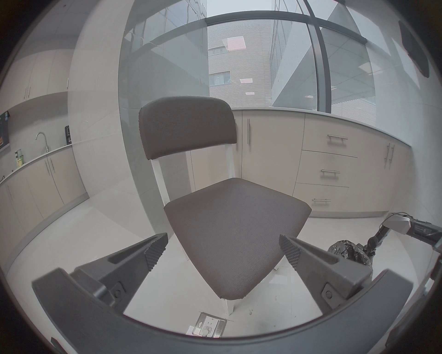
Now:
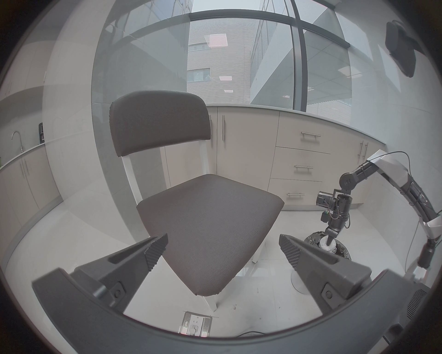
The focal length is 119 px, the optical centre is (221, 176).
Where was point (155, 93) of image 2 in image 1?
[182, 99]
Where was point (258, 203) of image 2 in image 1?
[285, 209]
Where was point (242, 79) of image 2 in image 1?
[262, 81]
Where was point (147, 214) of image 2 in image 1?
[175, 216]
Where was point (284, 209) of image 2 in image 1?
[312, 216]
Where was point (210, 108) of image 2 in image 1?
[235, 112]
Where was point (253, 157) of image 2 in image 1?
[278, 161]
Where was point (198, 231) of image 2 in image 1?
[225, 235]
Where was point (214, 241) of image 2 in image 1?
[242, 246]
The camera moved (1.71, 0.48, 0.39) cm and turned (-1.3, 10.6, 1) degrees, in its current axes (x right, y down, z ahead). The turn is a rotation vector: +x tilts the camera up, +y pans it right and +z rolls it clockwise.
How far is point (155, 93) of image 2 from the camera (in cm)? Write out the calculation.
Same point in image 1: (182, 99)
Lens distortion: too large to triangulate
Estimated depth ≈ 31.5 cm
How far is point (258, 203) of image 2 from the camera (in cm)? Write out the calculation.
Same point in image 1: (285, 209)
Lens distortion: too large to triangulate
Estimated depth ≈ 35.3 cm
